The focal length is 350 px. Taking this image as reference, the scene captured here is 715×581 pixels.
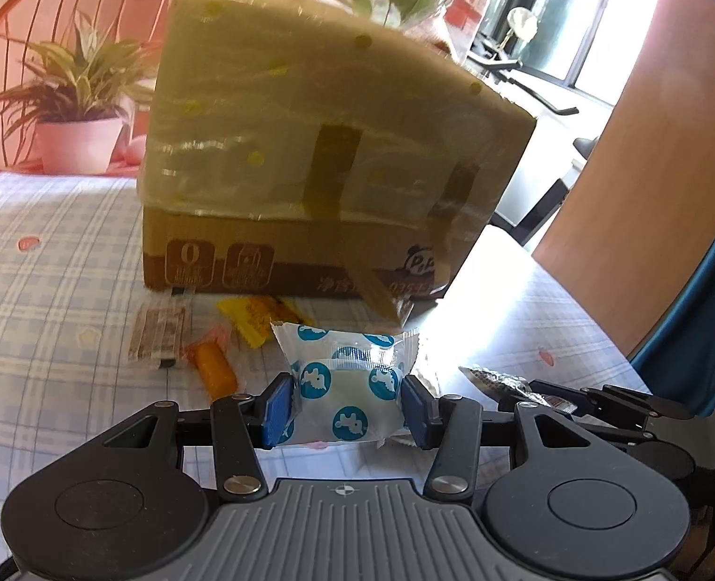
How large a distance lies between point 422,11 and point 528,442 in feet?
2.287

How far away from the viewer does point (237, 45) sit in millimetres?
143

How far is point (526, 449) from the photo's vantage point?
2.70 inches

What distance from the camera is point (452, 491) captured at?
0.187ft

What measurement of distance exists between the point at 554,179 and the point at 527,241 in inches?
14.14

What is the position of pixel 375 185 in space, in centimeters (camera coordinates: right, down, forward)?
(1.3, -7.2, 23.3)

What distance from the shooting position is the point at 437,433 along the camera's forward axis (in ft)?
0.316

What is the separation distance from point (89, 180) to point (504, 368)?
516mm

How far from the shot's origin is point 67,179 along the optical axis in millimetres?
312

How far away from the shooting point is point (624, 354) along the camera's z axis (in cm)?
46.3

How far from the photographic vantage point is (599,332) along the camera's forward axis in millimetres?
466

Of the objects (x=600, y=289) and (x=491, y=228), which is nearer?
(x=600, y=289)

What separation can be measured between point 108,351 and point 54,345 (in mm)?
42

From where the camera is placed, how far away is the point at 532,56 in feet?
4.472

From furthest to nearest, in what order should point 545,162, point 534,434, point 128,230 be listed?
point 545,162, point 128,230, point 534,434

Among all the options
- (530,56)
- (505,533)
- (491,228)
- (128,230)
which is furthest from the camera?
(530,56)

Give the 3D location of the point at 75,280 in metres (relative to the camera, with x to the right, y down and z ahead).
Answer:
(-0.219, -0.009, 0.210)

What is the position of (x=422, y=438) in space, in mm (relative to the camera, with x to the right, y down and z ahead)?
(20, 45, 100)

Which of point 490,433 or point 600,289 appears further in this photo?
point 600,289

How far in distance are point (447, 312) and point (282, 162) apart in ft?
0.755

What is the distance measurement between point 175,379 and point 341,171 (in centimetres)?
16.8

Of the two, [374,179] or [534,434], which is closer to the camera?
[534,434]

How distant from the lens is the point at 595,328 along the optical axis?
474mm
